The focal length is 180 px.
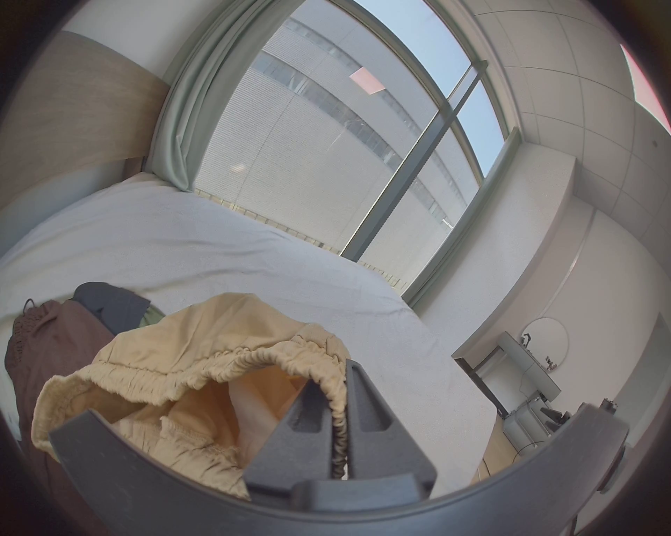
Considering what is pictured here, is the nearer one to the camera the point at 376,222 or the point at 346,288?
the point at 346,288

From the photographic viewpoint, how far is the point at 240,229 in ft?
2.64

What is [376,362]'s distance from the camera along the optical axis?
1.832 feet

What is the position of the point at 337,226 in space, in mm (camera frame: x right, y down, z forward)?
(14, -349, 1473)

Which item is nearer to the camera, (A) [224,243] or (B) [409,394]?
(B) [409,394]

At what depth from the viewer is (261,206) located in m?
1.14

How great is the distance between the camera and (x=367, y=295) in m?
1.05

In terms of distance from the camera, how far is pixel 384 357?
1.981 feet

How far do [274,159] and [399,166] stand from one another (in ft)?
3.33

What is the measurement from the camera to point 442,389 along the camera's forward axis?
0.60 m

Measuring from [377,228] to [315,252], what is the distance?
613 mm

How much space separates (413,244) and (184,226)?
6.237ft

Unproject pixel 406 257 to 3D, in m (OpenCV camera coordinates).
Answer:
(0.782, -0.119, 1.902)

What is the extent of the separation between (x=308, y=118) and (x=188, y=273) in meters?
1.14

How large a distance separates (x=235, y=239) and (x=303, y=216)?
69.5 cm

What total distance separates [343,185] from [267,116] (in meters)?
0.71

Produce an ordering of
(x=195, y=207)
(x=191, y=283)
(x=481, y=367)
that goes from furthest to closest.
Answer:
(x=481, y=367), (x=195, y=207), (x=191, y=283)

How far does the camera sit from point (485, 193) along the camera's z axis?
159.9 centimetres

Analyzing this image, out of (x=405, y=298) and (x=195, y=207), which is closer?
(x=195, y=207)

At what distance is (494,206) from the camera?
5.360 feet

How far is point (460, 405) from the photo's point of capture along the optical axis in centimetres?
55.6

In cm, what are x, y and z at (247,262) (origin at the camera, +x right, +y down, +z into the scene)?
(-31.8, -2.3, 61.9)

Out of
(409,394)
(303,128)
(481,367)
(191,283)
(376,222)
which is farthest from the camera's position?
(481,367)
